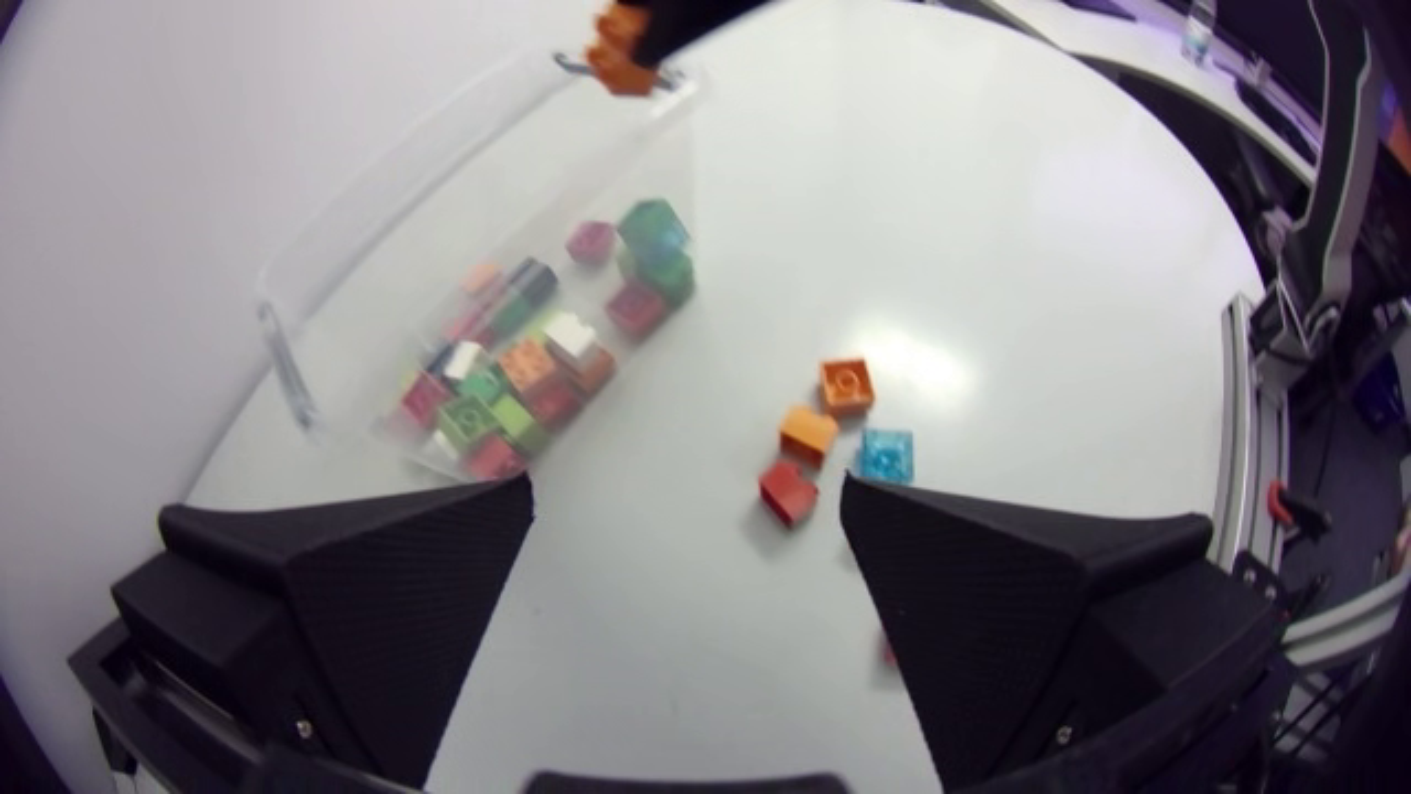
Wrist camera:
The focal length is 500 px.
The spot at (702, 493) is 0 mm above the table.
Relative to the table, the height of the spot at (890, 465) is 21 mm.
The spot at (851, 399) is 21 mm above the table.
